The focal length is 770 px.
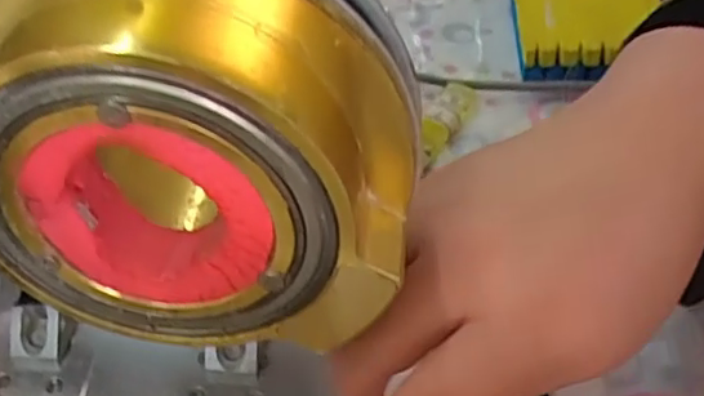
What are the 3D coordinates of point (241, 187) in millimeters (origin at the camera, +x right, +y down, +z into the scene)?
(-24, -2, 164)

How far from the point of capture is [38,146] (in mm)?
160

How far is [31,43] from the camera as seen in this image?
0.536 feet

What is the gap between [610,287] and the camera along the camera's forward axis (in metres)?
0.223

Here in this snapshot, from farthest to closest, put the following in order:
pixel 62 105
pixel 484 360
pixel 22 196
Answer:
pixel 484 360 → pixel 22 196 → pixel 62 105

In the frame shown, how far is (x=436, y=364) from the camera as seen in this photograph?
0.674ft

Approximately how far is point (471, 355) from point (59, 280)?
0.109 m

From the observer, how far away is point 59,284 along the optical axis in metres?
0.193

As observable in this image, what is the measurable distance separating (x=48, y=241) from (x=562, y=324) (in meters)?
0.137

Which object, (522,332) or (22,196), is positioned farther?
(522,332)

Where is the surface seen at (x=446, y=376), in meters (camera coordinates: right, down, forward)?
(0.024, 0.046, 0.206)

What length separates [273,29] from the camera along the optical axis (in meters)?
0.157

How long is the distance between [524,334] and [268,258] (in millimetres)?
76

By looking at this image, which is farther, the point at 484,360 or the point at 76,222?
the point at 484,360

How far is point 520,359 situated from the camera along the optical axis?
21.2cm

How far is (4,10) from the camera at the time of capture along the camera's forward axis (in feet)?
0.520

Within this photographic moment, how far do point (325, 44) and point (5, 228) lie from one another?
0.090m

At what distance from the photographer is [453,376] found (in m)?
0.206

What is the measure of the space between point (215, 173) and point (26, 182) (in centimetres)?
4.5

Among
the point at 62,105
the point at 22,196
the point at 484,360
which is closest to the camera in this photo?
the point at 62,105

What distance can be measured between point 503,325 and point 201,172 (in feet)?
0.313

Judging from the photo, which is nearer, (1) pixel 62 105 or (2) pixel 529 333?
(1) pixel 62 105

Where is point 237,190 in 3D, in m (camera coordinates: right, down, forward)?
(-0.025, -0.002, 0.165)
